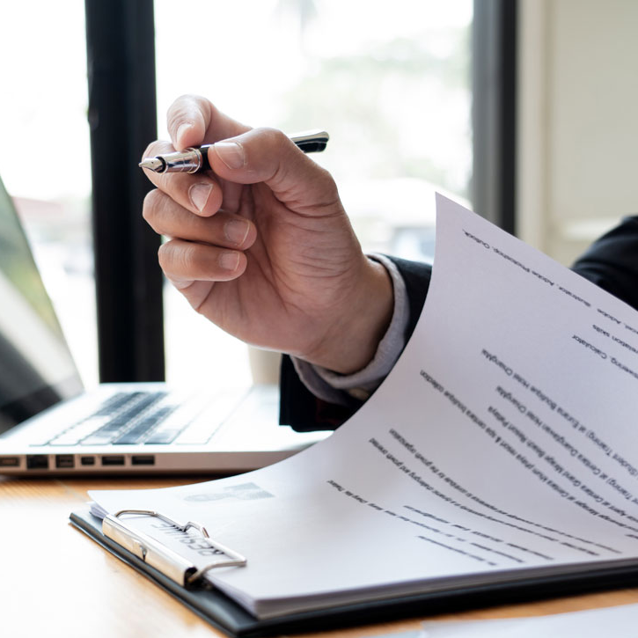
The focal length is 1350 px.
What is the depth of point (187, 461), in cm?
77.6
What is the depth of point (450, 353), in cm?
67.8
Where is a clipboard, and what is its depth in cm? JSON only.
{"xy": [333, 616], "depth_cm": 51.1}
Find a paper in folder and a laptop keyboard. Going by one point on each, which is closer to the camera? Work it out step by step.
Paper in folder: pixel (436, 466), depth ≈ 64.5 cm
Laptop keyboard: pixel (148, 421), depth ≈ 90.9 cm
Comparison: 64.5 < 90.9
Closer: paper in folder
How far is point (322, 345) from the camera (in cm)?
82.2
